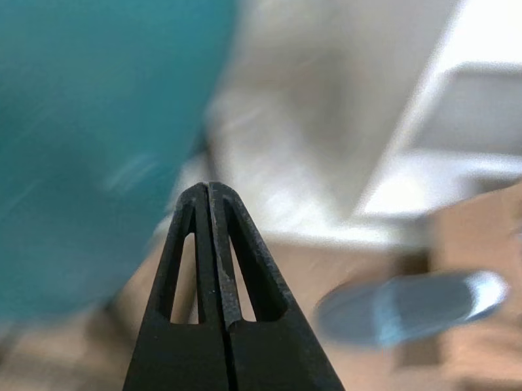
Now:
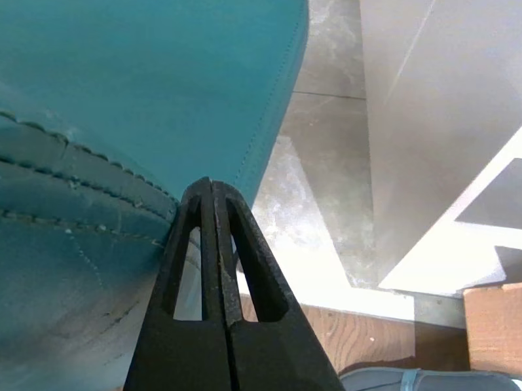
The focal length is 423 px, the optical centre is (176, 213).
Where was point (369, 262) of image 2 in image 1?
[346, 205]
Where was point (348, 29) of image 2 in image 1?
[322, 0]
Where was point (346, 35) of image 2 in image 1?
[320, 6]
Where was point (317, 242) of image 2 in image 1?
[298, 190]
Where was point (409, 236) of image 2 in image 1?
[375, 169]
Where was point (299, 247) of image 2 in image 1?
[282, 197]
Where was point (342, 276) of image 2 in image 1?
[322, 219]
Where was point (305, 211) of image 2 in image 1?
[286, 164]
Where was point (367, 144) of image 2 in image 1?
[342, 102]
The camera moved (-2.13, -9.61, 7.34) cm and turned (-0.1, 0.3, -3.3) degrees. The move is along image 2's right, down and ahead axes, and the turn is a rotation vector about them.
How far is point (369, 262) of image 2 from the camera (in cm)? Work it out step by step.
Match in image 1: (346, 205)
Lens distortion: small
Corrected for the turn = (346, 205) rotated by (0.1, -0.3, 3.3) degrees = (344, 214)
Shift in y = 214 - 262 = -48 px
Pixels from centre = 214 - 213 = 1 px
Depth = (focal length × move down - pixels from centre × move ahead) / shift = (423 × (-9.61) - 1 × 7.34) / (-48) = (-4065.03 - 7.34) / (-48) = -4072.37 / (-48) = 84.8 cm
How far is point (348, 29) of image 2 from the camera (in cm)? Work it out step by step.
Match in image 1: (322, 0)
Lens distortion: small
Corrected for the turn = (322, 0) rotated by (0.1, -0.3, 3.3) degrees = (332, 8)
Shift in y = 8 - 29 = -21 px
Pixels from centre = 8 - 213 = -205 px
Depth = (focal length × move down - pixels from centre × move ahead) / shift = (423 × (-9.61) - (-205) × 7.34) / (-21) = (-4065.03 - (-1504.7)) / (-21) = -2560.33 / (-21) = 121.9 cm
